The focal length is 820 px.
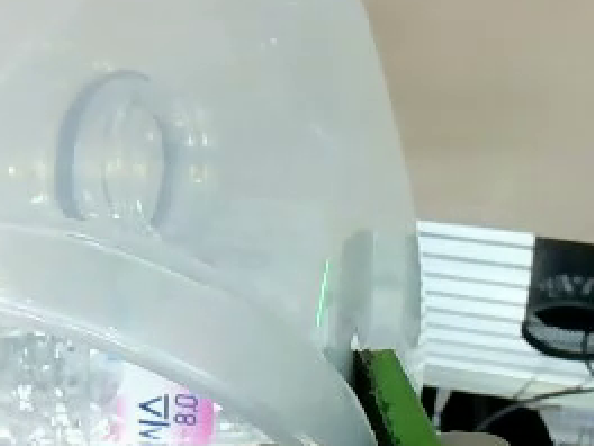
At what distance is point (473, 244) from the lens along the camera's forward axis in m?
0.69

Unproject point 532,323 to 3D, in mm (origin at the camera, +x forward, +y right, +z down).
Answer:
(596, 177, 76)

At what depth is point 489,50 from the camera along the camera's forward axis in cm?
33.6

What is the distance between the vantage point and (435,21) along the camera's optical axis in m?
0.33

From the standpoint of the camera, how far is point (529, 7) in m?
0.31

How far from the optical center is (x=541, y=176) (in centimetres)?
38.9

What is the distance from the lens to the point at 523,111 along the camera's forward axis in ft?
1.18

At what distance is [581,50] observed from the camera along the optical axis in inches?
12.65

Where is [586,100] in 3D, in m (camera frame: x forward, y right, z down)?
(0.342, 0.127, -0.054)

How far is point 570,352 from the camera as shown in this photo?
1.976 feet
